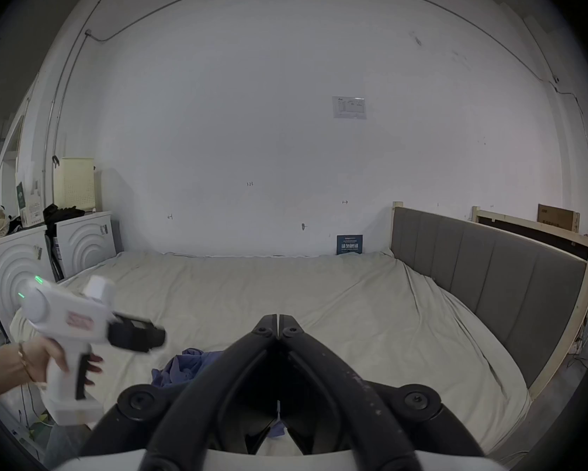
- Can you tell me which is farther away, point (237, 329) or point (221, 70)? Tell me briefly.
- Point (221, 70) is more distant.
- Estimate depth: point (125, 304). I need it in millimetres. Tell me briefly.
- Looks like 558 millimeters.
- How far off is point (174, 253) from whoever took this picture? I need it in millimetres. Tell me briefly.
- 1212 millimeters or so.
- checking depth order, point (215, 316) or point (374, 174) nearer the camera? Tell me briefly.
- point (215, 316)
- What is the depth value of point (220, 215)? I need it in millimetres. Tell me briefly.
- I'd say 1273 millimeters.
